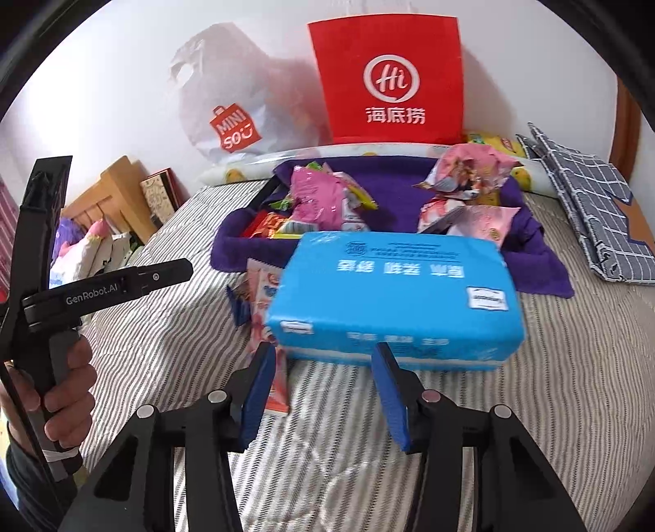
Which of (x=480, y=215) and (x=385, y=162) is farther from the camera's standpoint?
(x=385, y=162)

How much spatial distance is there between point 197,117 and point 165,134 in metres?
0.321

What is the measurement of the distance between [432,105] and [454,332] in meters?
0.360

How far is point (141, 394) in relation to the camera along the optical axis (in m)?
0.177

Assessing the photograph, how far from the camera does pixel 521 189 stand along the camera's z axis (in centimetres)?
28.6

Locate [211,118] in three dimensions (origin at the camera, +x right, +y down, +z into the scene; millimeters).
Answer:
(-208, -309, 359)

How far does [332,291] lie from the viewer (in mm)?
147

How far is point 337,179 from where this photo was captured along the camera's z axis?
24.3 cm

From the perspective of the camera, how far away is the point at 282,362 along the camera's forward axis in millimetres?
172

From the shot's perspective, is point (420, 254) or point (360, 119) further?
point (360, 119)

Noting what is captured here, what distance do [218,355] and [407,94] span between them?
424mm

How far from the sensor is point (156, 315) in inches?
9.66

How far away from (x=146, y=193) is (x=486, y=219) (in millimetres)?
953

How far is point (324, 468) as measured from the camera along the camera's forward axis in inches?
5.03

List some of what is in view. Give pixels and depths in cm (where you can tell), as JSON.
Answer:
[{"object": "purple cloth bin", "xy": [229, 250], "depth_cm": 24.9}, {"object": "blue tissue pack", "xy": [397, 299], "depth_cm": 13.6}, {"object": "pink-white packet", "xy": [265, 331]}, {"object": "dark blue snack pack", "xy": [240, 305], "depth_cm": 21.8}, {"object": "white Miniso bag", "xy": [233, 119], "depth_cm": 35.7}, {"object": "folded checked cloth", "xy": [594, 213]}]

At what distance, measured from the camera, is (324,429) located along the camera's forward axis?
0.477ft

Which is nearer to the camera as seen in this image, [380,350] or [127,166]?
[380,350]

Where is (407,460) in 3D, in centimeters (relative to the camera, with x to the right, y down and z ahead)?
(5.2, 10.8, 12.2)
